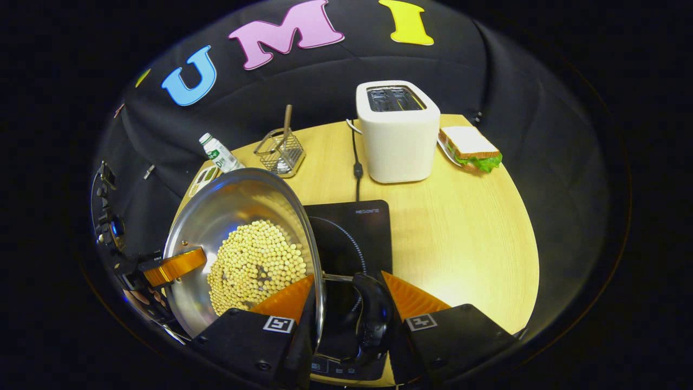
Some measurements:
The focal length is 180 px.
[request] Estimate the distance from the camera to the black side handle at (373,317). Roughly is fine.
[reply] Roughly 80 mm from the viewpoint.
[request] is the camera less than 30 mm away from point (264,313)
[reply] no
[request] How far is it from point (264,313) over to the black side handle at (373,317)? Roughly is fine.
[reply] That's roughly 64 mm.
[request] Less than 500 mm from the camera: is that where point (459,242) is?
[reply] yes
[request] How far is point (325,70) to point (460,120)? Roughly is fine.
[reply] Just about 505 mm.
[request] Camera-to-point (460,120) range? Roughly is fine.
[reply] That's 408 mm.
